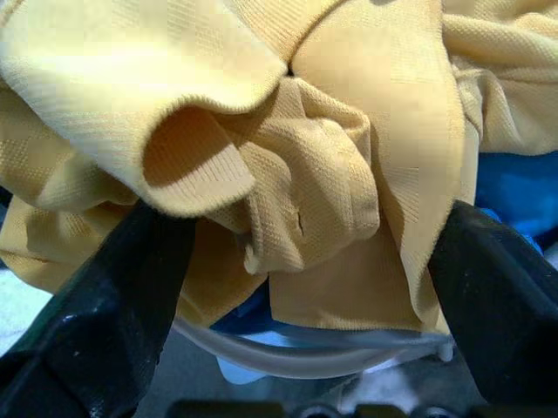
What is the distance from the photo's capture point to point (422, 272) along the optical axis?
90mm

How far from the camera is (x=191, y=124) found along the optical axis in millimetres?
63

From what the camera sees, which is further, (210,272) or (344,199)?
(210,272)

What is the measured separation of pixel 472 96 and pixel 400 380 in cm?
70.9

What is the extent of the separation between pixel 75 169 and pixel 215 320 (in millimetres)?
60

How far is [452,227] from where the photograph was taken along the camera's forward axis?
3.16 inches

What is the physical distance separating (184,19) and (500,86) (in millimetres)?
87

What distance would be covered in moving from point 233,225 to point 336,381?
0.700m

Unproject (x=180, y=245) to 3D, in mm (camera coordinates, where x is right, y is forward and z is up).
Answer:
(-24, 85, -10)

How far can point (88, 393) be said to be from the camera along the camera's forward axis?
0.199 ft

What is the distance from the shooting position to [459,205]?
0.276 feet

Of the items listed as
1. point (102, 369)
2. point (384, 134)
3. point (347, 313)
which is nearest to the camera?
point (102, 369)

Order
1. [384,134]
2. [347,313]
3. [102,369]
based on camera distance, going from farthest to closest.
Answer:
[347,313]
[384,134]
[102,369]

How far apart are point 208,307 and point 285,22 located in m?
0.083

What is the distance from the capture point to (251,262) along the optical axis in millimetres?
80

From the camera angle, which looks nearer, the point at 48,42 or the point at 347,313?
the point at 48,42

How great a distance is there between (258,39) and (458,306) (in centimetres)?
7.8

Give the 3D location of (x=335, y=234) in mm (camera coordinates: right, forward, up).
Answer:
(13, 79, -7)

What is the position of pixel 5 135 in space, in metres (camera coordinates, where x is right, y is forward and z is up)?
(-0.061, 0.078, 0.015)

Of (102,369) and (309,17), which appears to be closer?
(102,369)

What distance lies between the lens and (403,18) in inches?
3.47

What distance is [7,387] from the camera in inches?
2.01

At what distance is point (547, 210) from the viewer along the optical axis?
0.424ft
